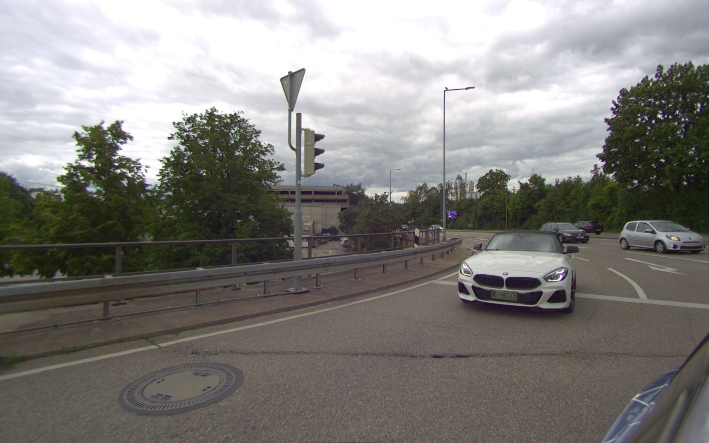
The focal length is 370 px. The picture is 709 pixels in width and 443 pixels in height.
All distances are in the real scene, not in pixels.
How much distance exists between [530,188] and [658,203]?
25.5m

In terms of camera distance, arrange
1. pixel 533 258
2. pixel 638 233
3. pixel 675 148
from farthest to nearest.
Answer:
pixel 675 148 > pixel 638 233 > pixel 533 258

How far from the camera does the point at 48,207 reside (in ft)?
66.9

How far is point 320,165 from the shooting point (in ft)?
24.9

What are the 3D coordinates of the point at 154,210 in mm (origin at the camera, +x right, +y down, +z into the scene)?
(-11437, -371, 21530)

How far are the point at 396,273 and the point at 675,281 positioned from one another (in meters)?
6.65

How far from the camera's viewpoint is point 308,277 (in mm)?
8956

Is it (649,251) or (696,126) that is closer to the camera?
(649,251)

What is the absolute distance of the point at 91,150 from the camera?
2173 centimetres

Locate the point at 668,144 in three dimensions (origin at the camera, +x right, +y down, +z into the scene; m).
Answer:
(28.55, -6.29, 32.84)

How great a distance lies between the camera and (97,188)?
71.6ft

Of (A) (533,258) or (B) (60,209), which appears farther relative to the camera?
(B) (60,209)

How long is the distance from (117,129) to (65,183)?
4276 mm

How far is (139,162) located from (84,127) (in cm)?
408

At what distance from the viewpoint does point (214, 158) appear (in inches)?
795

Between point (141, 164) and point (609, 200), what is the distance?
5075cm

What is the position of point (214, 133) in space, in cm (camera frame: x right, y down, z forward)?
(-740, -441, 2011)

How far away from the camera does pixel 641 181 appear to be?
41.8 metres

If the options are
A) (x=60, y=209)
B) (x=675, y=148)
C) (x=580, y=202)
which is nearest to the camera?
(x=60, y=209)

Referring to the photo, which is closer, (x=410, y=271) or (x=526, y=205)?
(x=410, y=271)

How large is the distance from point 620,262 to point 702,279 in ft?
12.1

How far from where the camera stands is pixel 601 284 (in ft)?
27.8

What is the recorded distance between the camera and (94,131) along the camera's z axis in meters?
21.9
